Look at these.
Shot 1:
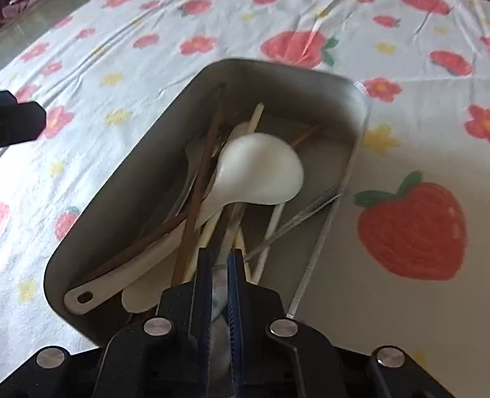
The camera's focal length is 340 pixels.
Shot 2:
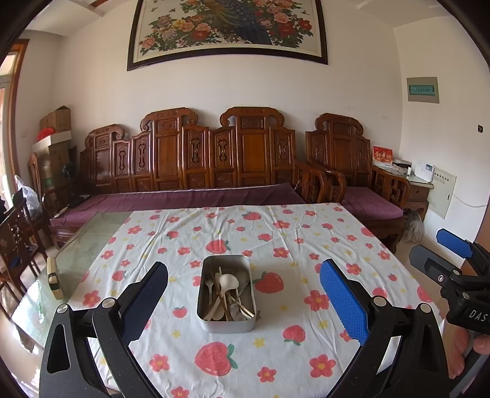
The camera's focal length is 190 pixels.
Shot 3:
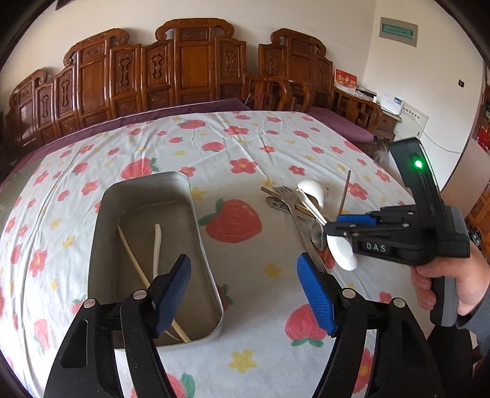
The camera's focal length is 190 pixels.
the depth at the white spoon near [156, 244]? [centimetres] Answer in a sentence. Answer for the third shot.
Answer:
I'd estimate 21.1 cm.
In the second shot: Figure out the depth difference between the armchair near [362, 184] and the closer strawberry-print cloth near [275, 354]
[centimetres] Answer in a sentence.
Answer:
The gap is 127.4 cm.
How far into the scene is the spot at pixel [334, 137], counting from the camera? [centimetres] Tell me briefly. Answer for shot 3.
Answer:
Roughly 55.4 cm from the viewpoint.
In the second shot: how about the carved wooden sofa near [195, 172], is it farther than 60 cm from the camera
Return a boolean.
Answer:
True
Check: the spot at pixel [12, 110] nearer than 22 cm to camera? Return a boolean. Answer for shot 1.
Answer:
True
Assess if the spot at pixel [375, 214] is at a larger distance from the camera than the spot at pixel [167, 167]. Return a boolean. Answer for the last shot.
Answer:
False
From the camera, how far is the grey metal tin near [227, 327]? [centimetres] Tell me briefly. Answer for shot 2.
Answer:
About 31.1 cm from the camera.
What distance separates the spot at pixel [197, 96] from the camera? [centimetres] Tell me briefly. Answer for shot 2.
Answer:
Approximately 137.8 cm.
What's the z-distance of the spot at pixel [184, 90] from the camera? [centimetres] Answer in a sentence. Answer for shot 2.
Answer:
I'd estimate 134.8 cm.
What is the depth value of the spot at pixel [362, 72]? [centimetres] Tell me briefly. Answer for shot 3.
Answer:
Looks like 127.8 cm.
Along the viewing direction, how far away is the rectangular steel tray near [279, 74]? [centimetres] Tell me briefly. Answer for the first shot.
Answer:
Depth: 23.5 cm.
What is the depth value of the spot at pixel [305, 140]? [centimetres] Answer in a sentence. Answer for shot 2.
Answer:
The depth is 152.9 cm.
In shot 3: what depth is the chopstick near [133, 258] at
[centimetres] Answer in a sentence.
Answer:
I'd estimate 19.0 cm.
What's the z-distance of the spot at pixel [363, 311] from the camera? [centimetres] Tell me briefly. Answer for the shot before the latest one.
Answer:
Estimated at 5.6 cm.
